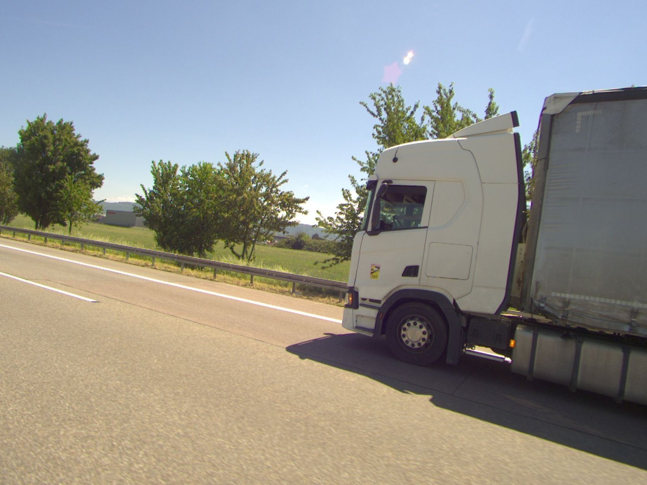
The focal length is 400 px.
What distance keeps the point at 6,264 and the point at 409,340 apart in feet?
40.1

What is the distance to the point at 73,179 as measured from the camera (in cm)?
3155

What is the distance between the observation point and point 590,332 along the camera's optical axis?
669 cm

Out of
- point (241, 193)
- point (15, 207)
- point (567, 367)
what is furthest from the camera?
point (15, 207)

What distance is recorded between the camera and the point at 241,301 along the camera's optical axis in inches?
435

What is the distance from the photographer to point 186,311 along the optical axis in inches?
325

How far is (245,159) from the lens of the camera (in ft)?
73.5

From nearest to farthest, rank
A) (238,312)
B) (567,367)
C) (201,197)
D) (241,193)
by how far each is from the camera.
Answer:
(567,367) → (238,312) → (241,193) → (201,197)

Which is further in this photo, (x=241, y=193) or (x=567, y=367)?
(x=241, y=193)

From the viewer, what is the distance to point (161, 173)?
2636cm

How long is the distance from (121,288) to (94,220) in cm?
2896

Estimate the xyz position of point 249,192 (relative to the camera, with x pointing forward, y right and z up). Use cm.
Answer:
(2196, -411, 267)

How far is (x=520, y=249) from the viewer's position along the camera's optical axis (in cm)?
591

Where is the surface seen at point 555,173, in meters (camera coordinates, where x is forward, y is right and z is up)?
(5.82, 3.23, 0.92)

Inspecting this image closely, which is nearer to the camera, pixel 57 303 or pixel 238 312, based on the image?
pixel 57 303

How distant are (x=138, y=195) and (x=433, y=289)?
23.8 meters

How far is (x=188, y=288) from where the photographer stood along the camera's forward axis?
40.0 ft

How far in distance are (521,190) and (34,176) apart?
37174 mm

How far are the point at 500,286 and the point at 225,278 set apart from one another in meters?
13.6

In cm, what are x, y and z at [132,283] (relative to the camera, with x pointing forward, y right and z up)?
(1151, -569, -118)

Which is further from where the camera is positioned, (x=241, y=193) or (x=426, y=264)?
(x=241, y=193)

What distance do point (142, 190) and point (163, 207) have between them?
185cm

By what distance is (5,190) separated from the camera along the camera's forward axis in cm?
3667
